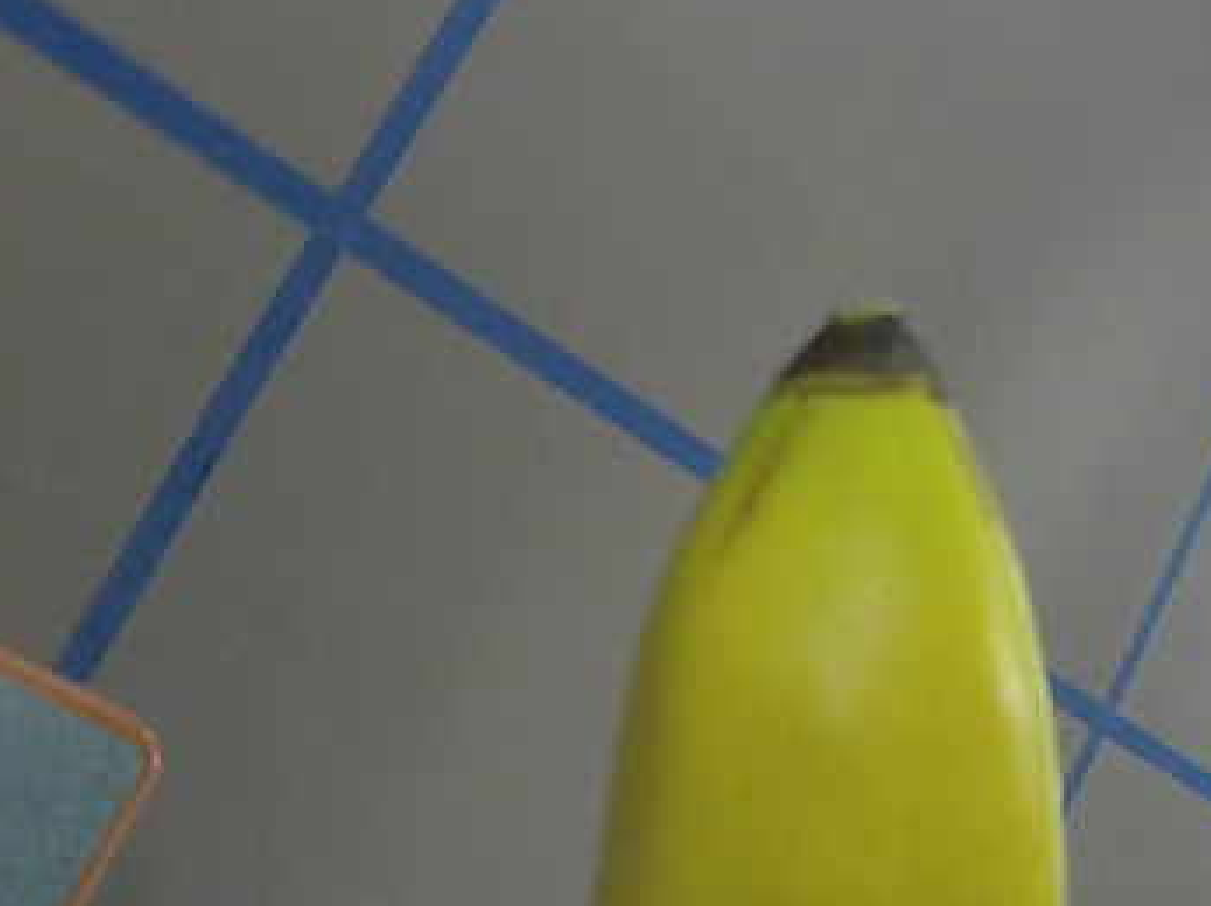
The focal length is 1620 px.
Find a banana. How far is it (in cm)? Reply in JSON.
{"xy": [831, 844], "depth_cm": 12.5}
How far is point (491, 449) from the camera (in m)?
0.43
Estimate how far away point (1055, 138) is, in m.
0.55
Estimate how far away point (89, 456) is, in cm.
36.6
